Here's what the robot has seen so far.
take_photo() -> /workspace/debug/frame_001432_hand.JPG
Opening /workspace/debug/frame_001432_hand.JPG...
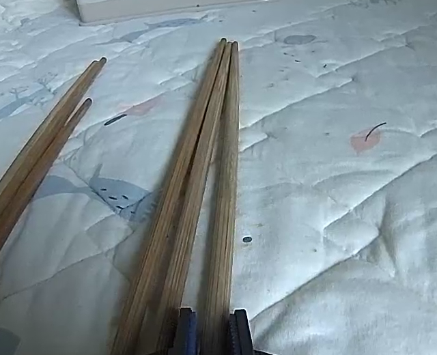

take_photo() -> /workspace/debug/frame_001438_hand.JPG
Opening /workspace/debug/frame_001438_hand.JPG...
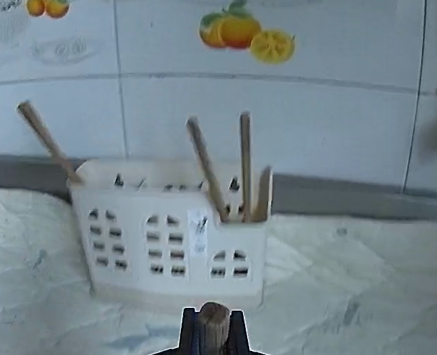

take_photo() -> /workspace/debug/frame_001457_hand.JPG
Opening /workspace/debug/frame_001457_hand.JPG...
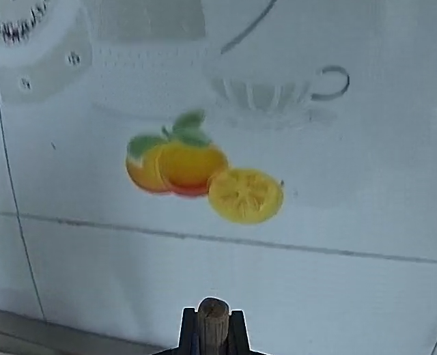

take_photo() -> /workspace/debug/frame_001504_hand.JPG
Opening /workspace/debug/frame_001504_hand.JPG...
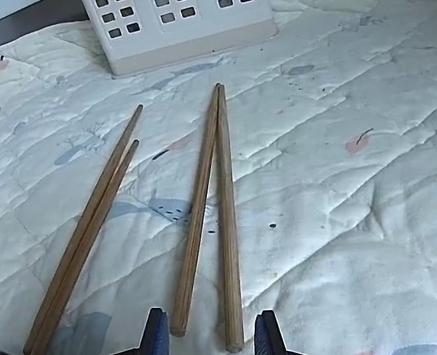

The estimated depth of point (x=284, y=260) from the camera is 188 mm.
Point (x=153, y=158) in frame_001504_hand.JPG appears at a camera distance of 294 mm.
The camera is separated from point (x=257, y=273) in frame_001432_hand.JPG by 140 mm.
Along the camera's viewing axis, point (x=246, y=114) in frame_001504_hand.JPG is 307 mm out.
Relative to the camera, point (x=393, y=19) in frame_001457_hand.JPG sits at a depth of 202 mm.
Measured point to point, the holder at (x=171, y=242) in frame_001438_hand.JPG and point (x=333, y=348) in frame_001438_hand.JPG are 190 mm apart.
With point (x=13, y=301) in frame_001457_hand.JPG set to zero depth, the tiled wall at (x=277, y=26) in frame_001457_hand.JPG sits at -128 mm.
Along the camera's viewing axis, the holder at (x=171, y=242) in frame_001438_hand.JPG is 395 mm out.
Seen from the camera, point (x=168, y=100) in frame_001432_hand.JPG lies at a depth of 239 mm.
